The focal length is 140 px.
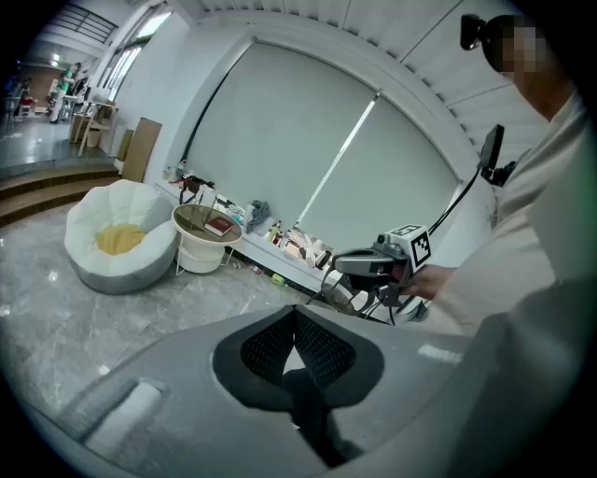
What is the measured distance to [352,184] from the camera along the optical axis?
1444 millimetres

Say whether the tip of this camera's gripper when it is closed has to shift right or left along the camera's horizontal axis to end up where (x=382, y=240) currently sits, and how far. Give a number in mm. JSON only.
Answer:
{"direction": "right", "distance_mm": 168}

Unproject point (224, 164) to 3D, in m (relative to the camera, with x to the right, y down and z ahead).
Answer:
(-0.867, -0.870, 1.445)

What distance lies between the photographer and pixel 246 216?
1477mm

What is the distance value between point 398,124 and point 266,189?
1.777 metres

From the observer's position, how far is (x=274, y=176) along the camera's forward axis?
1.466 m

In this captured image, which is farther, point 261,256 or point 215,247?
point 261,256

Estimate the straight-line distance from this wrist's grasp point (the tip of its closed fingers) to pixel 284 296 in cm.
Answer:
151.5

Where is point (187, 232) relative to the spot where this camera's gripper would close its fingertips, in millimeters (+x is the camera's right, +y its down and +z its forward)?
(-749, -88, 692)

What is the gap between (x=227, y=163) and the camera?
1442mm

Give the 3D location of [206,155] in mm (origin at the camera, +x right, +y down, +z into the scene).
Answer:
(-1125, -1025, 1414)

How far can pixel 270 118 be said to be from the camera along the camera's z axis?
1267 millimetres

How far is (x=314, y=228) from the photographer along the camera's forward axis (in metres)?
1.630

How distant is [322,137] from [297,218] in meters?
0.946

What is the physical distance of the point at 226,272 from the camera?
1320mm

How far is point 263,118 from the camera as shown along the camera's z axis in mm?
1268

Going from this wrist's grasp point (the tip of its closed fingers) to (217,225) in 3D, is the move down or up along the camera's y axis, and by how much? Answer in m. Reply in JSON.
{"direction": "up", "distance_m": 0.154}

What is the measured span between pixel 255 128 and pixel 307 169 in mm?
771

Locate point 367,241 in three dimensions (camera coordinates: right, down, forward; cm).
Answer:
(86.1, 4.0, 163.7)

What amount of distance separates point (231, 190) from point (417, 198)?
2.307 m

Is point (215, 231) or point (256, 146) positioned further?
point (256, 146)

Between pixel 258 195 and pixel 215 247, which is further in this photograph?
pixel 258 195

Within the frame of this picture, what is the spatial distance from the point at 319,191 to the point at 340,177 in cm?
28.4

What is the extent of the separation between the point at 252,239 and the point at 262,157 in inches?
36.32

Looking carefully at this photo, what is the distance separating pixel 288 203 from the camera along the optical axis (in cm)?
154.8
